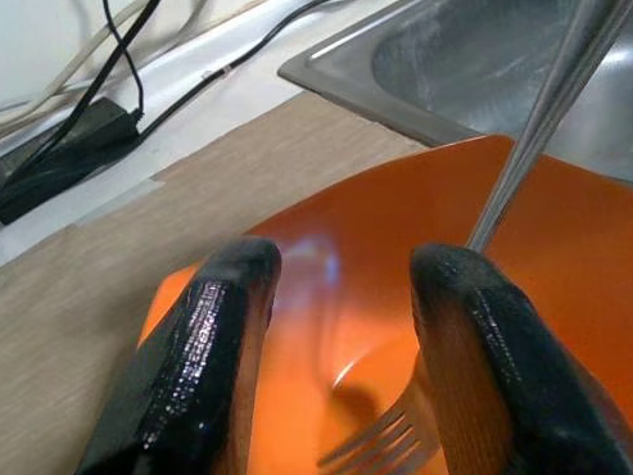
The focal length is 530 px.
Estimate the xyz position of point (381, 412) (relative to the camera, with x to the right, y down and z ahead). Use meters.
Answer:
(0.026, 0.070, 0.211)

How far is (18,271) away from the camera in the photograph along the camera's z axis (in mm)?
357

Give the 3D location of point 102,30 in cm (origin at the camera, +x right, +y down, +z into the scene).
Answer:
(-17.7, -17.1, 41.4)

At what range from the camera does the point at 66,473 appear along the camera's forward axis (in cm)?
23.7

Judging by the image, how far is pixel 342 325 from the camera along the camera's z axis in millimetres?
229

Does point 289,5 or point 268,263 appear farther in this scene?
point 289,5

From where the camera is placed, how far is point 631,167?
0.56 metres

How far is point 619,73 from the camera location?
0.65m

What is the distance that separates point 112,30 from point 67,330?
0.826 feet

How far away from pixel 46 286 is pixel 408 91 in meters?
0.36

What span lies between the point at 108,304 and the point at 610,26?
288mm

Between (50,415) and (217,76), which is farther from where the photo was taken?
(217,76)

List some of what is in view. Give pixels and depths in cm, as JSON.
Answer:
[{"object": "fork tines", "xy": [376, 464], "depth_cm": 19.7}]

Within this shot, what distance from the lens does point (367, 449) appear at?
0.20 metres

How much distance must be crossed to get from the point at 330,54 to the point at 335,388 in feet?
1.12

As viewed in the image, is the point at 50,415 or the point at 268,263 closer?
the point at 268,263

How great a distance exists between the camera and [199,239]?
0.33 metres

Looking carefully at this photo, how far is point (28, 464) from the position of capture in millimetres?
245
